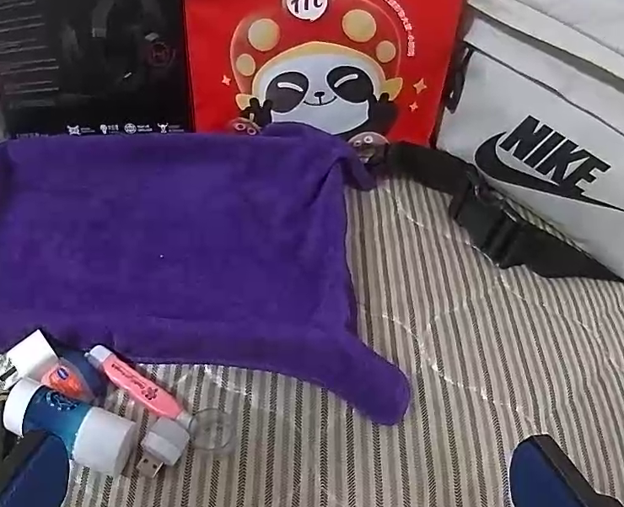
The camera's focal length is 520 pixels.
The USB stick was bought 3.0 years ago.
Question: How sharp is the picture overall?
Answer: It is a little soft and grainy, but the main objects are still easy to make out.

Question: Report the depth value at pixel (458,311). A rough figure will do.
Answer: The camera is 0.37 metres from pixel (458,311).

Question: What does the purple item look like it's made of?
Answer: It looks like a soft, plush fabric, similar to a microfiber towel.

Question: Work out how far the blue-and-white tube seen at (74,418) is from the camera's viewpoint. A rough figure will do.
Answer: Around 0.25 metres.

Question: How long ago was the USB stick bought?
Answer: The USB stick was bought 3.0 years ago.

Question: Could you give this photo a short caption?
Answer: Purple cloth among assorted personal items

